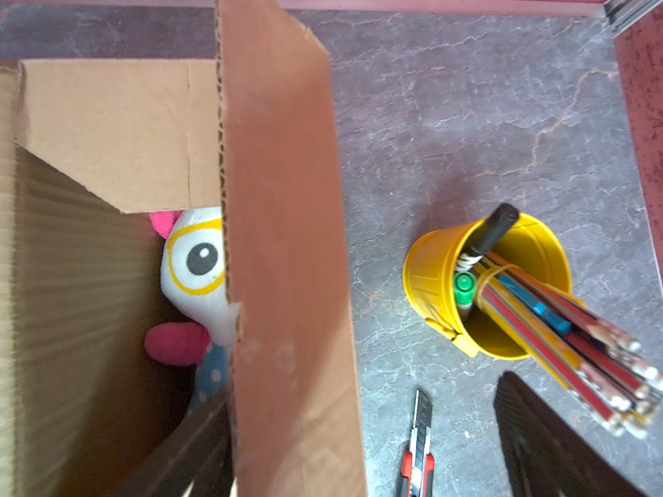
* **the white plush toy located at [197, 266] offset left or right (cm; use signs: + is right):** -11.5
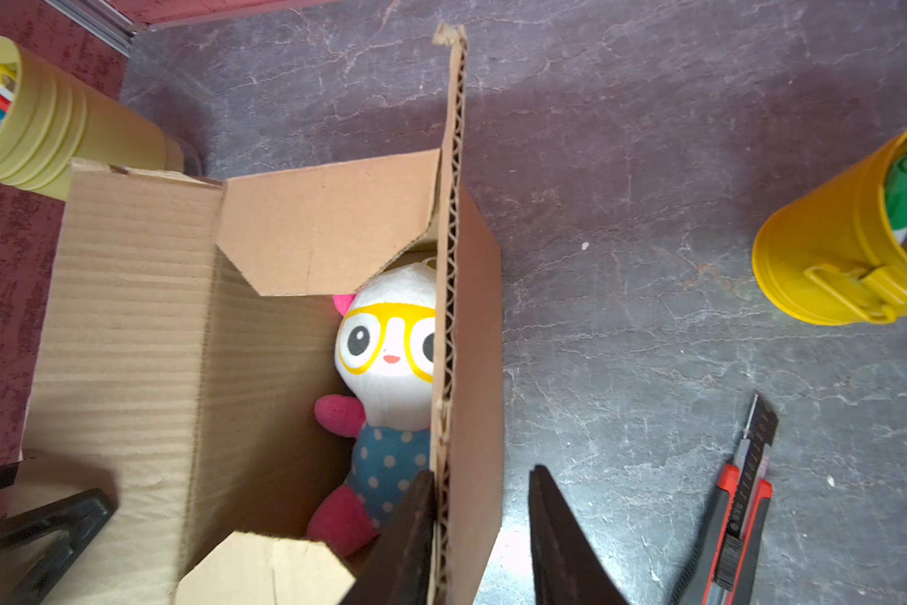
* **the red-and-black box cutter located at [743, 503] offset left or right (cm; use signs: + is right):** 19.0
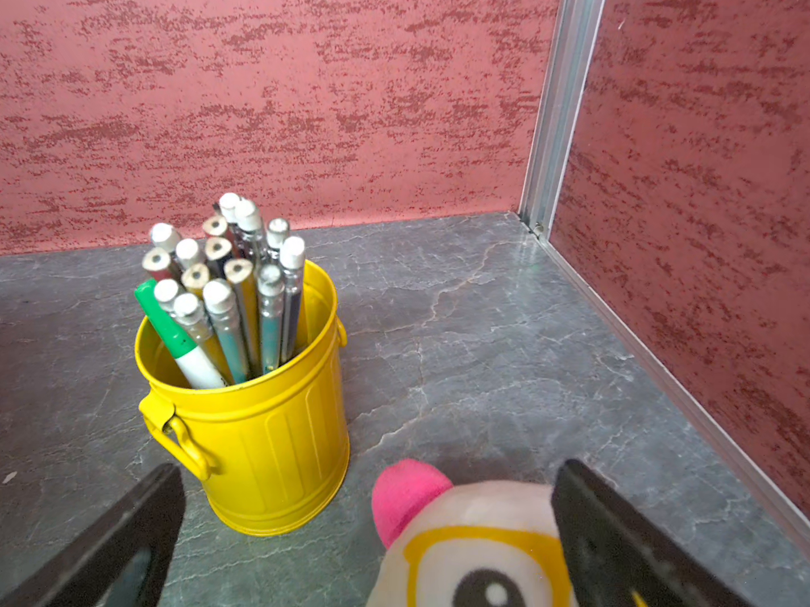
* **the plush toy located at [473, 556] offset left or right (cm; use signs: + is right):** 3.9
